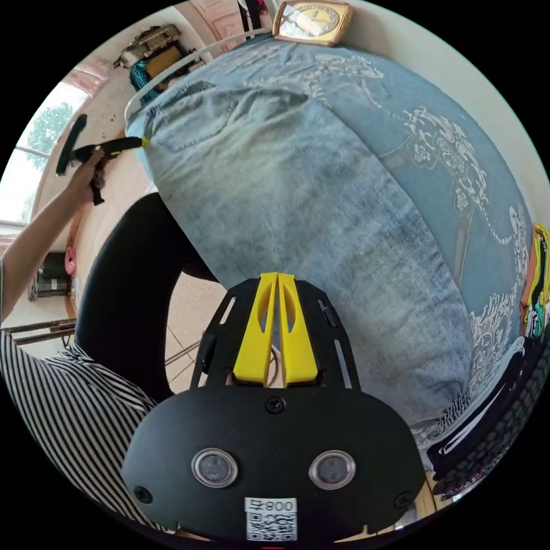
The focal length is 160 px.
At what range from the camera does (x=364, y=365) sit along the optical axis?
0.198 m

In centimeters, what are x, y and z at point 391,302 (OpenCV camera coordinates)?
(16.8, 3.8, 19.8)

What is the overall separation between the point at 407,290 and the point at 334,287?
0.117 m

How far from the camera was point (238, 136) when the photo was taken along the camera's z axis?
0.829ft

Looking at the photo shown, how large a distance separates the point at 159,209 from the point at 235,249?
0.669 ft

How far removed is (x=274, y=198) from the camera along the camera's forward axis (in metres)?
0.235

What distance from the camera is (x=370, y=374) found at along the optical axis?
0.650ft

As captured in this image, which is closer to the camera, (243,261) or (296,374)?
(296,374)

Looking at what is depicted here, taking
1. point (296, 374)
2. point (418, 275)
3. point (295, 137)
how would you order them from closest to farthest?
1. point (296, 374)
2. point (418, 275)
3. point (295, 137)

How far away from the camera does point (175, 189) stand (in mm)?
259

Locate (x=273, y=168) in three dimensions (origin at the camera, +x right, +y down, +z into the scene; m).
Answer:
(-0.003, -0.178, 0.240)

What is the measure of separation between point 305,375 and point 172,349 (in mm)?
1495

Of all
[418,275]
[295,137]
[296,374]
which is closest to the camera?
[296,374]

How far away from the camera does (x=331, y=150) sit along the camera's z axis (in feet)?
0.733

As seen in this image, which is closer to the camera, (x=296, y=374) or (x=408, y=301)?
(x=296, y=374)

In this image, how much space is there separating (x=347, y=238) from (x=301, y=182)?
112mm

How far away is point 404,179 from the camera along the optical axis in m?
0.210

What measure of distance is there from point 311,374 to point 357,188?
0.855ft

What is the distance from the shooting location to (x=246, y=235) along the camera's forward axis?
0.772ft

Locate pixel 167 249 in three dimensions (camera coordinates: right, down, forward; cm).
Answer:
(-22.1, -5.3, 29.1)

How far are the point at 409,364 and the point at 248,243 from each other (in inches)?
12.93

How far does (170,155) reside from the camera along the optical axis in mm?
276
